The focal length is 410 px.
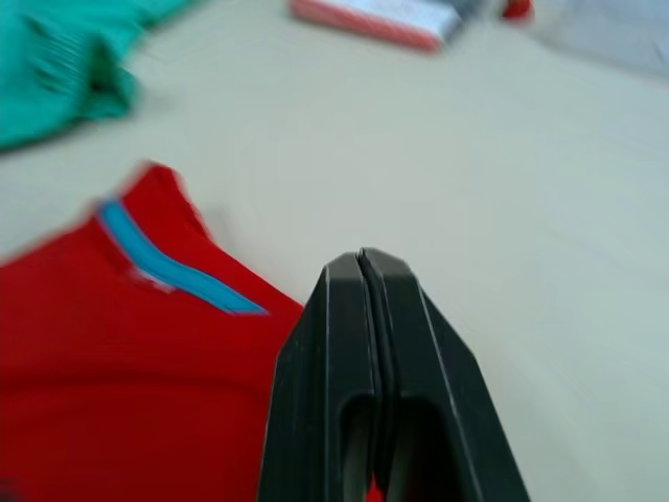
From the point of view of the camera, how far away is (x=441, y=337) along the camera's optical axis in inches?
2.57

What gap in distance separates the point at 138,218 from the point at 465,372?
16.6 centimetres

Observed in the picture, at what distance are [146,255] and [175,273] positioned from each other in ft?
0.05

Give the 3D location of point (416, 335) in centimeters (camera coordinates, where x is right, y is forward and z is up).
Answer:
(1.3, 6.4, -1.3)

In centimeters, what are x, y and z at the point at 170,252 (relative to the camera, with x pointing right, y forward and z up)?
(-7.1, 17.7, -0.2)

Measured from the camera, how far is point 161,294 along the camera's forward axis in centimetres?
16.5

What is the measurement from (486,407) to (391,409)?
0.045ft

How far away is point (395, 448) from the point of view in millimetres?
60

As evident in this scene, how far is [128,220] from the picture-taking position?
181 mm

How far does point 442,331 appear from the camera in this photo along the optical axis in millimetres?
67

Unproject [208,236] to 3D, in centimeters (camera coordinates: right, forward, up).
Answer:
(-6.0, 19.3, 0.6)

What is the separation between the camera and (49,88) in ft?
0.83

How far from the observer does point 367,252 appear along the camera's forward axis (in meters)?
0.09

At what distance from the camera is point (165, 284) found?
0.17 m

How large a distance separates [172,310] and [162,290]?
1.1 centimetres

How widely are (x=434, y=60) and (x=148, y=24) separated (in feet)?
0.89

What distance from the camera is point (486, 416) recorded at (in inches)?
2.25

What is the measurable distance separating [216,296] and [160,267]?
0.03 metres
